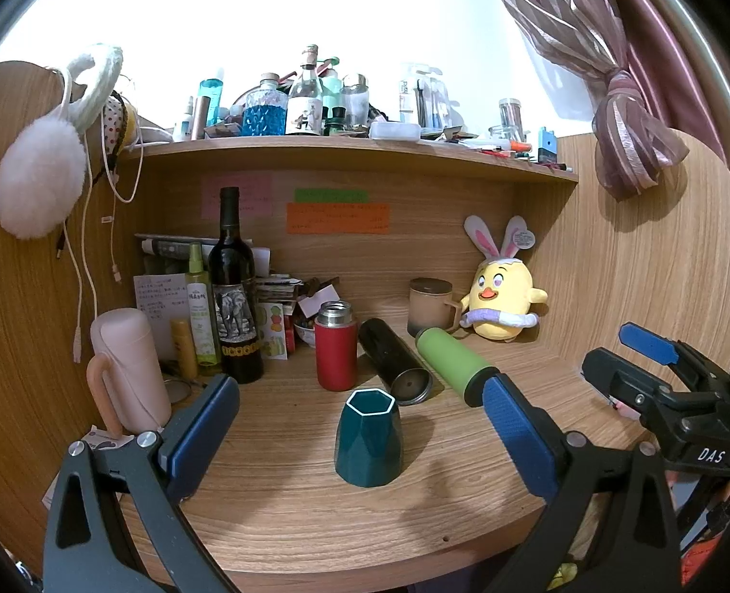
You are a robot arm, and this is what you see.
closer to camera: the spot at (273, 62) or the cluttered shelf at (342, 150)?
cluttered shelf at (342, 150)

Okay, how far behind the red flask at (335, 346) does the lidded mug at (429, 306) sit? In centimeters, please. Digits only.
17.4

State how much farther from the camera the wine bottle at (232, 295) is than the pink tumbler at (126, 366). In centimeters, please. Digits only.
14.2

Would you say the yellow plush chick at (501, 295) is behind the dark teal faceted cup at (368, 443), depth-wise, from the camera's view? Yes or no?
Yes

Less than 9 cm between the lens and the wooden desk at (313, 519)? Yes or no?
No

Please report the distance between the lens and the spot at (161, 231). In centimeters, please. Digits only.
46.9

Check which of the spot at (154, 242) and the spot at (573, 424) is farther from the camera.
spot at (154, 242)

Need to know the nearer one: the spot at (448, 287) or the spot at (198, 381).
spot at (198, 381)

